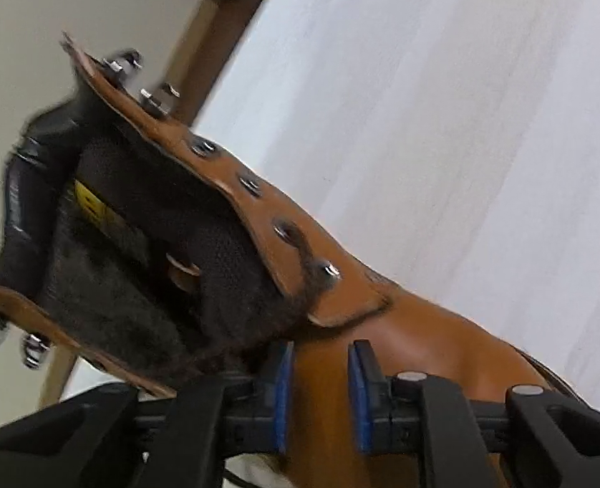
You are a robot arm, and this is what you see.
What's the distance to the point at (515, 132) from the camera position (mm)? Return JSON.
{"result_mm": 238}
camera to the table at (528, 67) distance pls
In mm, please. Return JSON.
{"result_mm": 243}
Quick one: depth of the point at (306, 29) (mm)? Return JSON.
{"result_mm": 388}
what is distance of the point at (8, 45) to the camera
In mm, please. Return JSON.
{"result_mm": 1376}
